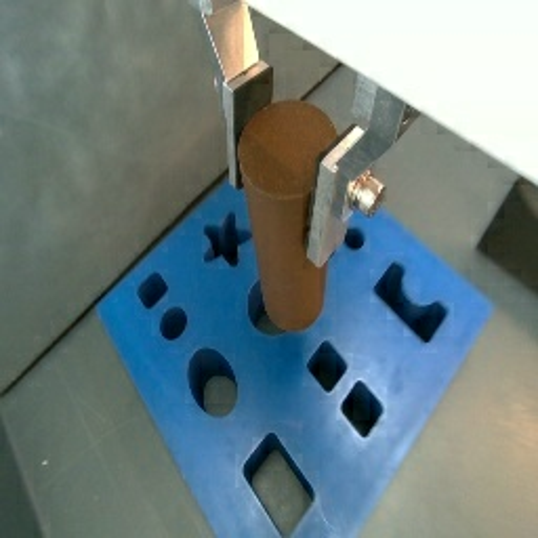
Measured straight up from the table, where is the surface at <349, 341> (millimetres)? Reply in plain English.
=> Its height is 51 mm.
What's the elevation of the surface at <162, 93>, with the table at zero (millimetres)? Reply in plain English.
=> Its height is 79 mm.
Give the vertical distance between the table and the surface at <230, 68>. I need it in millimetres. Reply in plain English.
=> Its height is 211 mm.
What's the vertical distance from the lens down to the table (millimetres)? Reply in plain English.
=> The camera is at 288 mm.
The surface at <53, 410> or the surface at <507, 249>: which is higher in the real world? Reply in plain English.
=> It's the surface at <507, 249>.
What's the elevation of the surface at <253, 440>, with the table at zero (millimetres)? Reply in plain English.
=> It's 50 mm up.
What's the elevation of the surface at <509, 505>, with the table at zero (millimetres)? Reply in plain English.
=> Its height is 0 mm.
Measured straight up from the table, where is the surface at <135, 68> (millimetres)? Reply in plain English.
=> Its height is 101 mm.
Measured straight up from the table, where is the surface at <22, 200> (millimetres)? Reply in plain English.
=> Its height is 80 mm.
